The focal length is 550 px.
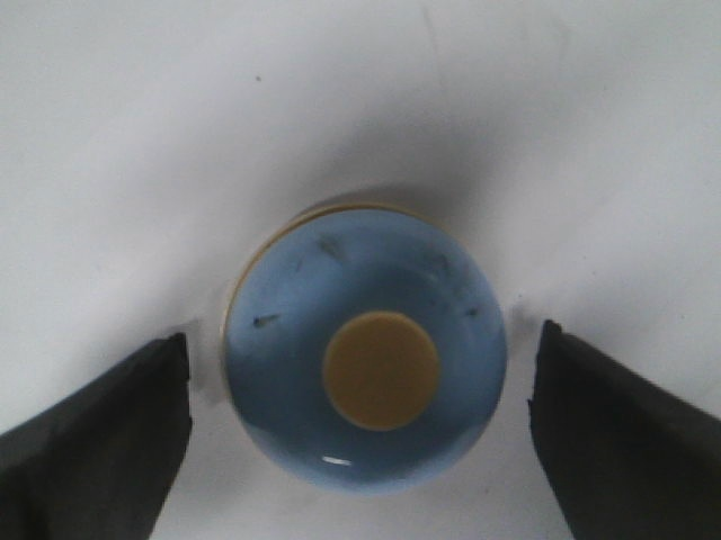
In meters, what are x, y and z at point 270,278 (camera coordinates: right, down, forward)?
(-0.017, 0.006, 0.105)

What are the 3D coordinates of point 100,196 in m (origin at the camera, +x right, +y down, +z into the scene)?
(-0.061, -0.011, 0.131)

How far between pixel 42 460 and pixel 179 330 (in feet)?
0.212

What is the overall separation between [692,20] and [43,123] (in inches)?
6.44

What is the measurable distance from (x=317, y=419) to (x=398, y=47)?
91 mm

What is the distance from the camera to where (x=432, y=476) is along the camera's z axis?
102 mm

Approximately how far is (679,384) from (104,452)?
0.133 meters

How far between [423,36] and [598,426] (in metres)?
0.098

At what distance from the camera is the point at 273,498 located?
0.433 ft

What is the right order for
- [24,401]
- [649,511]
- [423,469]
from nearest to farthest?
[649,511] < [423,469] < [24,401]

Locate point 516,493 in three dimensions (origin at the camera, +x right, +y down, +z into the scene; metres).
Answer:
(0.038, 0.061, 0.137)

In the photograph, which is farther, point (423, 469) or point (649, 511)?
point (423, 469)

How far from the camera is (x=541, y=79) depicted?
140 mm

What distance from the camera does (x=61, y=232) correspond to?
13.0 cm

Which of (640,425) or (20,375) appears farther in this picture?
(20,375)

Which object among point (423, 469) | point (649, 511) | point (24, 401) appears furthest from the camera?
point (24, 401)

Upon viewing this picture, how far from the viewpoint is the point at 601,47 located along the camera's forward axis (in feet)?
0.466

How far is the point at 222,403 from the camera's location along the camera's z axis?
13.2 centimetres

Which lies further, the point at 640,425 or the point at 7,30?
the point at 7,30

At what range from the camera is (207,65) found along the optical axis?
0.439 ft

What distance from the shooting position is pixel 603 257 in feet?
0.461

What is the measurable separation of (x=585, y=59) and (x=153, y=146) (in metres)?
0.109

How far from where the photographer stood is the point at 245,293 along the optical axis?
10.7cm
